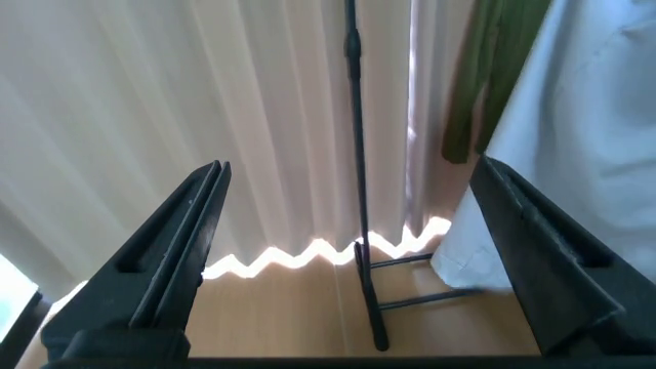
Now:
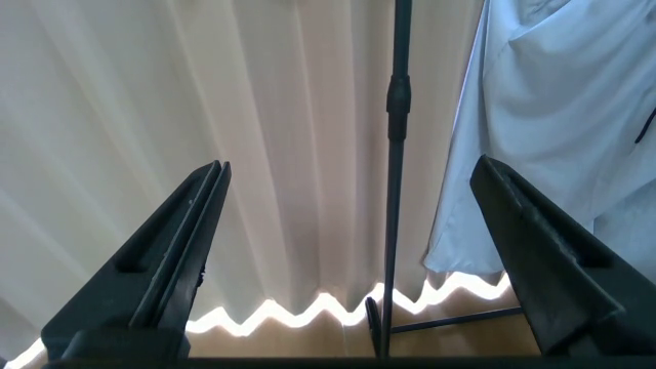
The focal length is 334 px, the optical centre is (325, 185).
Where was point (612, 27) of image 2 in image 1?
out of view
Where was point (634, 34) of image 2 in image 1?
out of view
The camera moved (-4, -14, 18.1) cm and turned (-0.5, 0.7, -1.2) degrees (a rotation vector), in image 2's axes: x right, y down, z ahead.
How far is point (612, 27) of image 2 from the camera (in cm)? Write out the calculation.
In image 1: out of view, so can't triangulate
Depth ≈ 39.6 cm
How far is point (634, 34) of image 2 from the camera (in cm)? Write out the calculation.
In image 1: out of view, so can't triangulate
Depth ≈ 39.6 cm
